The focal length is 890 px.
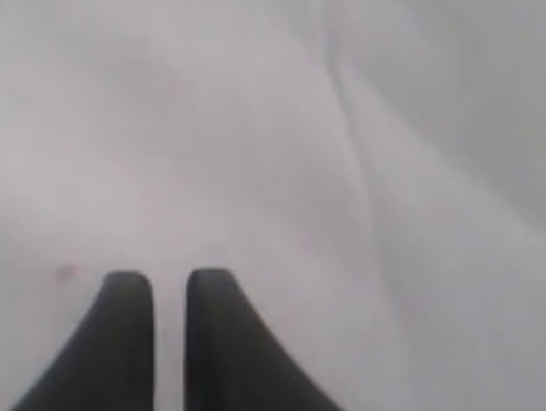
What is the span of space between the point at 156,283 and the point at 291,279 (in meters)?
0.028

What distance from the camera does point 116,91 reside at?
16.8cm

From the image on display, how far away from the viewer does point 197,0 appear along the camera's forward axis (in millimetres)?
168

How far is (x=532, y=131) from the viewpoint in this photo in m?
0.189

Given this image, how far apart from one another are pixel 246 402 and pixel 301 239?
93 millimetres

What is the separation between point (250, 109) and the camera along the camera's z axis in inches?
6.87

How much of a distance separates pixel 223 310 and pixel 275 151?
0.069 meters

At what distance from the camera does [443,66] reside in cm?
18.1

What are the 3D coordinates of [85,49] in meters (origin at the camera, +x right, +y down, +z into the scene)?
(-0.035, -0.030, 0.165)

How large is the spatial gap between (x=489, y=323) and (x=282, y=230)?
49mm

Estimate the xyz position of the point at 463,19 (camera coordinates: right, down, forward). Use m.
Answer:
(0.037, -0.037, 0.180)

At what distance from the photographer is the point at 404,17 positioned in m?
0.177

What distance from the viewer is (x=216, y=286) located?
0.395 feet

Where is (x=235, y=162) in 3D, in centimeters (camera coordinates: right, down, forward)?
(-0.7, -0.9, 17.6)

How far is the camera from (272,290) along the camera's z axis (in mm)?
184

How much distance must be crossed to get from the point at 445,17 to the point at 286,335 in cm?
7.1

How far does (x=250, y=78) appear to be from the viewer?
0.568 ft

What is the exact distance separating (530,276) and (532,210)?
0.014m
